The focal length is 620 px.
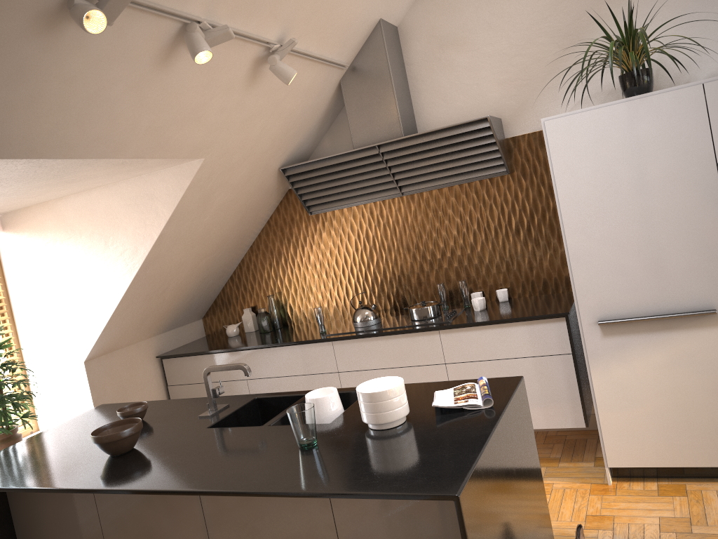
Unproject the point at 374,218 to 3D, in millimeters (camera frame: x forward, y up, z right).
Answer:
(4577, 180, 116)

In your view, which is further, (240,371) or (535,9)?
(240,371)

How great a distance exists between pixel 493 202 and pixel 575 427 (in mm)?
1511

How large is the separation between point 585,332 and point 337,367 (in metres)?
1.64

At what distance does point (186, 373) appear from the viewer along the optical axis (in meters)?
4.73

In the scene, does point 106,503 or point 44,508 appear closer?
point 106,503

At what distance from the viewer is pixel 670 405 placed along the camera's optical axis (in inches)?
125

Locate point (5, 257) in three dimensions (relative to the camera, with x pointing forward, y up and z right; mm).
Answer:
(4421, -101, -2512)

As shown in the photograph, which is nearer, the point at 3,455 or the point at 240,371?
the point at 3,455

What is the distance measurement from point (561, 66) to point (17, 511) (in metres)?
3.89

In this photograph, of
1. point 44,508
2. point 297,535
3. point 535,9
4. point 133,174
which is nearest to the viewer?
point 297,535

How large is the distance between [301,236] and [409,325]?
1.29m

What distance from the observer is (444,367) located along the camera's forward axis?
386cm

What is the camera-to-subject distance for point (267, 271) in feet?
16.5

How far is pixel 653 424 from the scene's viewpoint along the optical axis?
3220mm

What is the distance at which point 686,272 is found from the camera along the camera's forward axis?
3.07 meters

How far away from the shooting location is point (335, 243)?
474cm

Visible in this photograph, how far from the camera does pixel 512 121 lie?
408 centimetres

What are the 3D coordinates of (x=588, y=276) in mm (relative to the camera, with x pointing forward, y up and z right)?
(3260, -173, 1205)

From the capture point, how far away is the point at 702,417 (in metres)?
3.12

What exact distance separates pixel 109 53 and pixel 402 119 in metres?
2.06

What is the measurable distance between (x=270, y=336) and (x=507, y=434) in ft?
9.05

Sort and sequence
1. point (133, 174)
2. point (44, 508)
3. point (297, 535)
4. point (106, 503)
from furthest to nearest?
point (133, 174) > point (44, 508) > point (106, 503) > point (297, 535)
